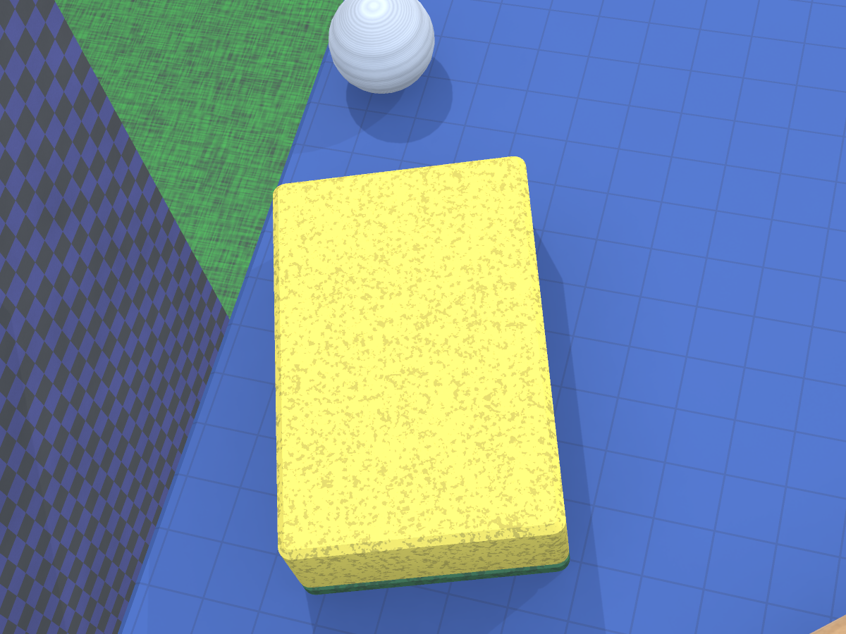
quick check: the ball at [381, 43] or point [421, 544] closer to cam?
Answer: Point [421, 544]
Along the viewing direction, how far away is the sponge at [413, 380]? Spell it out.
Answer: Thirty-seven centimetres
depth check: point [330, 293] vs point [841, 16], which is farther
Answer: Point [841, 16]
